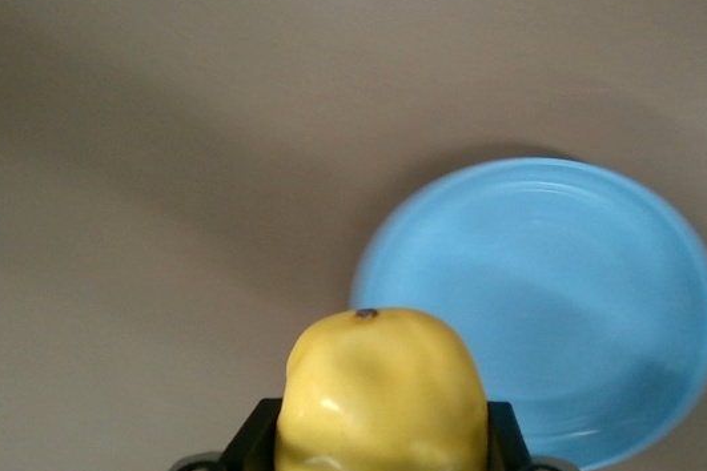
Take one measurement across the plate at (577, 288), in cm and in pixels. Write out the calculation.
Real size ≈ 20.0 cm
Edges: (427, 187), (694, 405)
Apparent size = √((694 - 427)² + (405 - 187)²) = 345 px
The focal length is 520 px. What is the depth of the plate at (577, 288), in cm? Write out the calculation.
Depth = focal length · real size / apparent size = 520 · 20.0 / 345 = 30.1 cm
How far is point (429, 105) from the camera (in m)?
0.285
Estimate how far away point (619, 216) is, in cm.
28.2
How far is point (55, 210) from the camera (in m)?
0.336
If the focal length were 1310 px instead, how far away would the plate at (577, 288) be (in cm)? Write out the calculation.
Depth = focal length · real size / apparent size = 1310 · 20.0 / 345 = 75.9 cm
